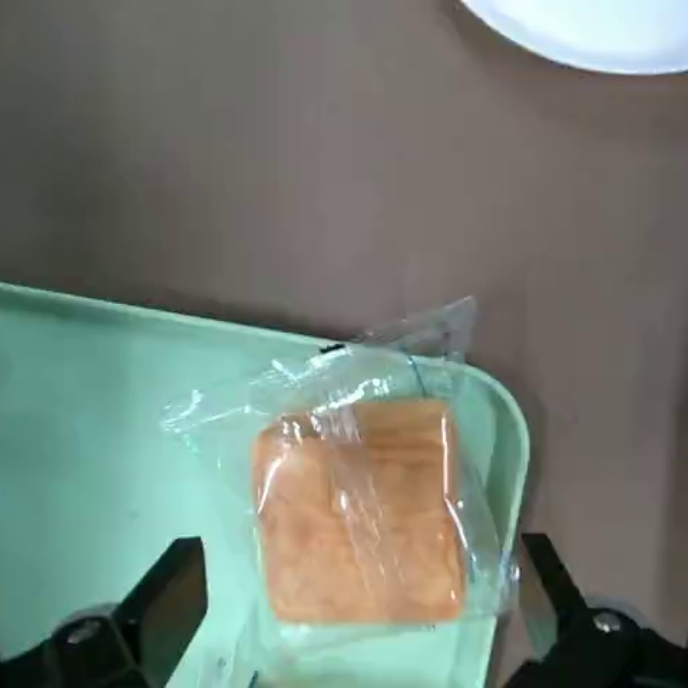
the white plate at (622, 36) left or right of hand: Right
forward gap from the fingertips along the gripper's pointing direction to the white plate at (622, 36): 7.0 cm
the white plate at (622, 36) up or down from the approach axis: Up
